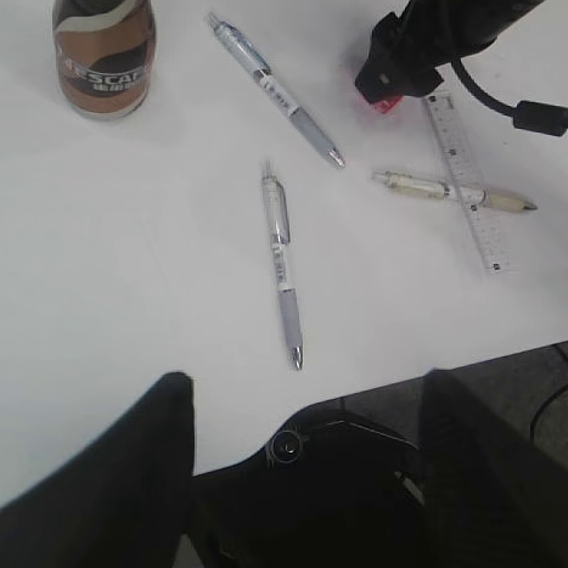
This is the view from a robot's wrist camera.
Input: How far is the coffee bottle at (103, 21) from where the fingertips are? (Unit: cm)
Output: Approximately 26.2 cm.
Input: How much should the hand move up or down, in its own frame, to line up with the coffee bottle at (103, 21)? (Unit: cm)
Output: Up by 7.4 cm.
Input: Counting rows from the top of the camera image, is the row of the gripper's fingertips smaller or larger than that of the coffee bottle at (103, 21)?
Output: Larger.
